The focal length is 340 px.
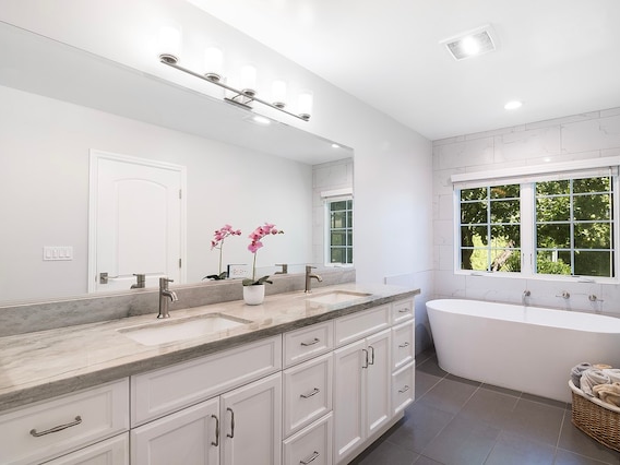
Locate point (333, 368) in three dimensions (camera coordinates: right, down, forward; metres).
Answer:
(0.12, 0.71, 1.79)

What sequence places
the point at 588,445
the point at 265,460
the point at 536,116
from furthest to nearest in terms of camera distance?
1. the point at 536,116
2. the point at 588,445
3. the point at 265,460

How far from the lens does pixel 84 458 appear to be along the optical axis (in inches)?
36.8

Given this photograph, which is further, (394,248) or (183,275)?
(394,248)

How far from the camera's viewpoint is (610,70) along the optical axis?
250 cm

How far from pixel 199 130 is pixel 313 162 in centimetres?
95

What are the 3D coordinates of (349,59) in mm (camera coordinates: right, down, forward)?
(277, -1204, 2381)

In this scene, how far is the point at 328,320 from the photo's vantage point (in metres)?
1.76

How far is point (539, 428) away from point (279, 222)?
7.57 feet

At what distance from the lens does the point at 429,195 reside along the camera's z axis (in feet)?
13.8

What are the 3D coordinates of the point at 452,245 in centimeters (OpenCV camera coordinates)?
(170, 15, 408)

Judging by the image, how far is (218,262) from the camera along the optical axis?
197 cm

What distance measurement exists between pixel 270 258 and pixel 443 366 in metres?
2.28

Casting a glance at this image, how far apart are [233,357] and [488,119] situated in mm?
3478

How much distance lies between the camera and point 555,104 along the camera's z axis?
3112mm

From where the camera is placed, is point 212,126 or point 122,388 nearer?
point 122,388

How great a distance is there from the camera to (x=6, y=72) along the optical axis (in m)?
1.27

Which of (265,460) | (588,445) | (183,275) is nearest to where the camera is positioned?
(265,460)

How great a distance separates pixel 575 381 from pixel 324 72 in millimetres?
2921

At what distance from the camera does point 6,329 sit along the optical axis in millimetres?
1267

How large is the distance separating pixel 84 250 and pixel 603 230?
13.9 feet

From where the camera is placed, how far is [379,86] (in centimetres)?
280

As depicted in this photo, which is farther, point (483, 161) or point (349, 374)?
point (483, 161)
